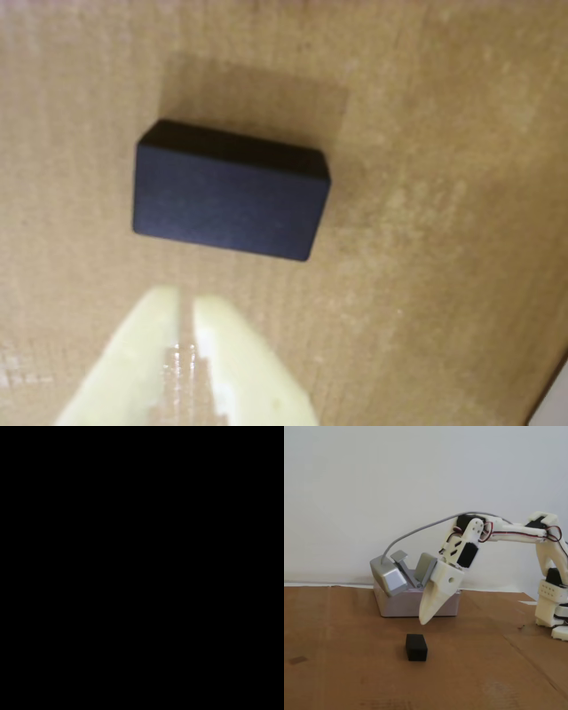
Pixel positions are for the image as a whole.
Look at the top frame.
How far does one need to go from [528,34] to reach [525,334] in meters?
0.082

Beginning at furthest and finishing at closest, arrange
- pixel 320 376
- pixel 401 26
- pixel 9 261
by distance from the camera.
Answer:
pixel 320 376, pixel 9 261, pixel 401 26

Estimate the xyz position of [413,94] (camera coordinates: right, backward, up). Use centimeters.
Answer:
(2.5, -14.5, 2.1)

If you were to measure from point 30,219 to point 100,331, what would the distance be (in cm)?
3.6

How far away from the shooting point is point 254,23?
0.432ft

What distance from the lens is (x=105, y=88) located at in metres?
0.139

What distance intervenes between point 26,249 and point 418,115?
0.285 feet

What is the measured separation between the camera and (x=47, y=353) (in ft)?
0.598

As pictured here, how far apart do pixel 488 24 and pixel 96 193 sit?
0.083m

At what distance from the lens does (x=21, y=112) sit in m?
0.141

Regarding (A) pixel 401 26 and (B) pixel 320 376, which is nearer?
(A) pixel 401 26

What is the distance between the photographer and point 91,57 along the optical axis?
134mm

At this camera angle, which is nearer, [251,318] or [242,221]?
[242,221]

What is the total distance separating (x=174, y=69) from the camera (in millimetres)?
137

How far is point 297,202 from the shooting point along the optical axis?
13.6 centimetres

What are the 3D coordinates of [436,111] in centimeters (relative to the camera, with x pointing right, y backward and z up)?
(3.0, -14.8, 1.8)

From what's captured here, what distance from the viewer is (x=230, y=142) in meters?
0.139
